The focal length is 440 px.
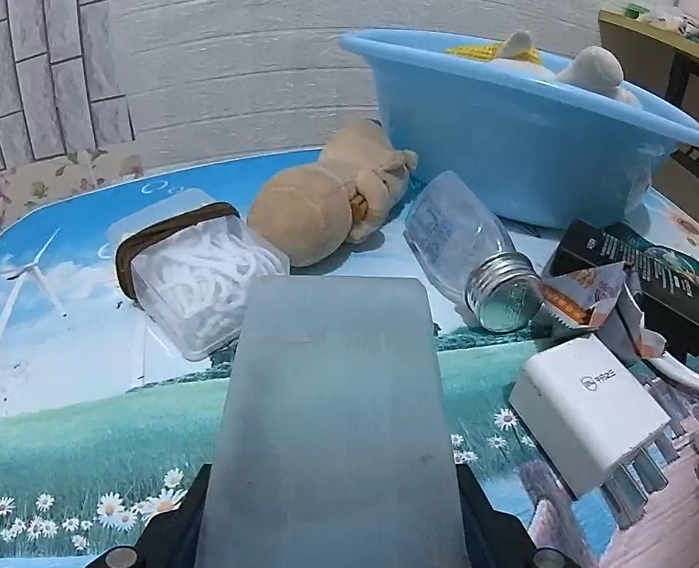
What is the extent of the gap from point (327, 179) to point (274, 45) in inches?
23.19

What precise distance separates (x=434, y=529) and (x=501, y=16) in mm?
827

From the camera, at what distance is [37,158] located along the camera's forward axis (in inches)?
25.54

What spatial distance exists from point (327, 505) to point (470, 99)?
18.6cm

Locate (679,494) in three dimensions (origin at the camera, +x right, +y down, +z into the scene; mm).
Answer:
(122, 69, 111)

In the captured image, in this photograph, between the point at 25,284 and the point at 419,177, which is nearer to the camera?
the point at 25,284

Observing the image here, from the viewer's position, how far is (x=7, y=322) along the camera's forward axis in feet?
0.576

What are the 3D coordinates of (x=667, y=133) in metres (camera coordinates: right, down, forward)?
(0.148, -0.079, 0.157)

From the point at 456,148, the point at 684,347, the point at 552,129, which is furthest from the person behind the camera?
the point at 456,148

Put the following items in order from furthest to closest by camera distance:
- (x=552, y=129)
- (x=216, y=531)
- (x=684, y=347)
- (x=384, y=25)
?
1. (x=384, y=25)
2. (x=552, y=129)
3. (x=684, y=347)
4. (x=216, y=531)

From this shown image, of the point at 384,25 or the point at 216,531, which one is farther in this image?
the point at 384,25

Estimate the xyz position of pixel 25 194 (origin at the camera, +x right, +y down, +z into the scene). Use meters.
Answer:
(-0.634, -0.210, 0.683)

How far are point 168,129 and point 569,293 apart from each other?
2.392ft

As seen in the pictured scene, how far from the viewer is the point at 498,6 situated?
2.082 feet

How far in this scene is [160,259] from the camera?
6.49 inches

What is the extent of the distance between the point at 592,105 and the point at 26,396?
266 mm

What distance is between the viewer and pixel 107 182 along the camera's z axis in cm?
72.3

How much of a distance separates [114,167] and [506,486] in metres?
0.815

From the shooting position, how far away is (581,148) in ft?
0.613

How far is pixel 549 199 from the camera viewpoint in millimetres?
218

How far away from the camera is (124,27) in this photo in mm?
557

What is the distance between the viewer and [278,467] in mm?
92

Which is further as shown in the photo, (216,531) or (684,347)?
(684,347)
